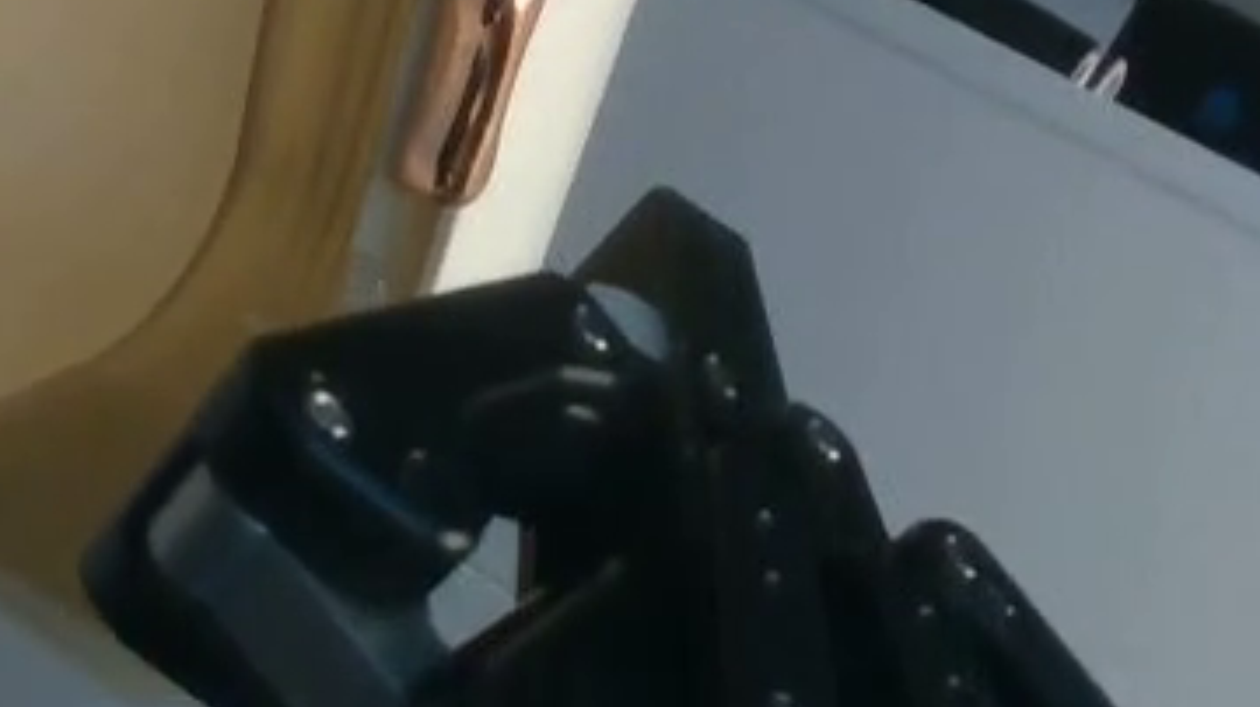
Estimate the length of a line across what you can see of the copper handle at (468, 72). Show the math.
Real size ≈ 1.4 cm
Opposite edges: (427, 59), (514, 87)
Size in pixels = √((514 - 427)² + (87 - 59)²) = 91 px
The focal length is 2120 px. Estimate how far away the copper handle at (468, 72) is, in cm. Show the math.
Distance = focal length · real size / size in pixels = 2120 · 1.4 / 91 = 32.6 cm
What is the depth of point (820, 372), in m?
1.253
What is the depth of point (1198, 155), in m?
1.184
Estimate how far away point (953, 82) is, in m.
1.237
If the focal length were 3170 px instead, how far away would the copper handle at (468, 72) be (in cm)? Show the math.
Distance = focal length · real size / size in pixels = 3170 · 1.4 / 91 = 48.8 cm
